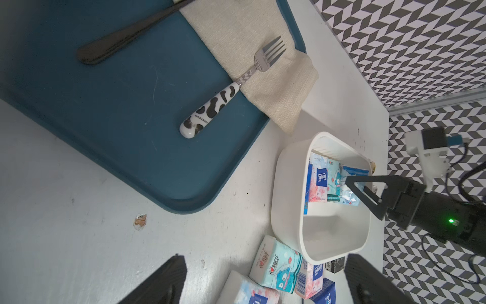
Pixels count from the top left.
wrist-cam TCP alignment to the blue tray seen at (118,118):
Left 11 centimeters; up 5 centimeters.
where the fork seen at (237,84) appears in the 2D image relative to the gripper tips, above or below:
Above.
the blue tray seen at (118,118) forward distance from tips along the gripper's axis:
8 centimeters.
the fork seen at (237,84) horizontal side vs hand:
Left.
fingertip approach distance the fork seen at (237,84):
15 centimeters.
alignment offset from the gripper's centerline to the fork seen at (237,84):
Left 2 centimeters; up 7 centimeters.
